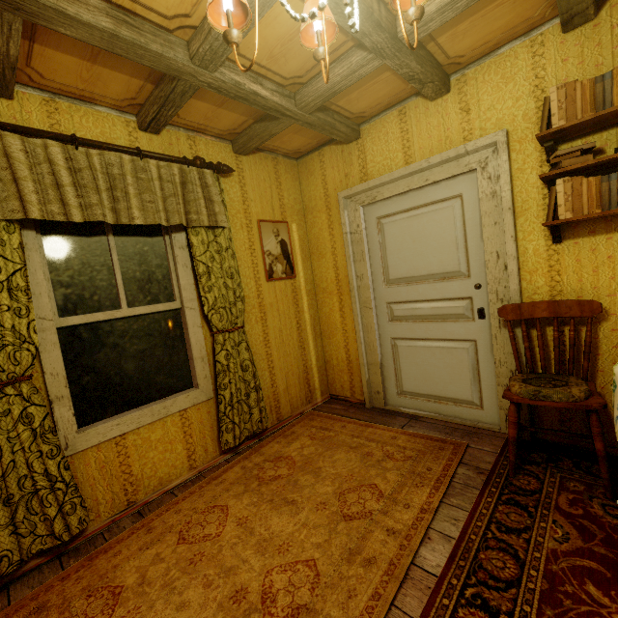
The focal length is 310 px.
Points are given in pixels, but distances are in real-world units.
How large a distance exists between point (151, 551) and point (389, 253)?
2.93m

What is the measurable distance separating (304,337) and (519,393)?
2.16 meters

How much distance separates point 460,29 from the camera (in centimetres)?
197

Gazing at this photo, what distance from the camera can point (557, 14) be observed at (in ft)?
6.42

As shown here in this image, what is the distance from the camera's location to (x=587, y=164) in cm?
179

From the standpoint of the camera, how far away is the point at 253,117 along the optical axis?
8.64 feet

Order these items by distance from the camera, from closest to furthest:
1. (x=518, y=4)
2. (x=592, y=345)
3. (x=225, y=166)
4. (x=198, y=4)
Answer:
(x=198, y=4)
(x=518, y=4)
(x=592, y=345)
(x=225, y=166)

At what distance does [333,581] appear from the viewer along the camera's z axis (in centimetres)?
151

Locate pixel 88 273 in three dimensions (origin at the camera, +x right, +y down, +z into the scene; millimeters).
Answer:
(-1561, -249, 2186)

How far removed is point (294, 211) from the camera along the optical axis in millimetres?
3570

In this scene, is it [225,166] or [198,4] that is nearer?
[198,4]

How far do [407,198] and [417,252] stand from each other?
51 cm

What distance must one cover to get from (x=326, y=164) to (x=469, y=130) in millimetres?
1433

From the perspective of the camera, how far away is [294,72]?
84.7 inches

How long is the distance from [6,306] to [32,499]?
112cm

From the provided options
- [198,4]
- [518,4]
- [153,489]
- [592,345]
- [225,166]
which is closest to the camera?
[198,4]

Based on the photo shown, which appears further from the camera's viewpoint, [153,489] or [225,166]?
[225,166]

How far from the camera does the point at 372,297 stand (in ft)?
10.7

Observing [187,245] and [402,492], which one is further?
[187,245]

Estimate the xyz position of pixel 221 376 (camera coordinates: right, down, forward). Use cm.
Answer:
(-76, 58, 269)

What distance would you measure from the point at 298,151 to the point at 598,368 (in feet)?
10.8

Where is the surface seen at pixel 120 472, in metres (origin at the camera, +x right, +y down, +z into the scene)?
(-1.34, 1.16, 2.19)

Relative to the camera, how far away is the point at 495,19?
1932 millimetres
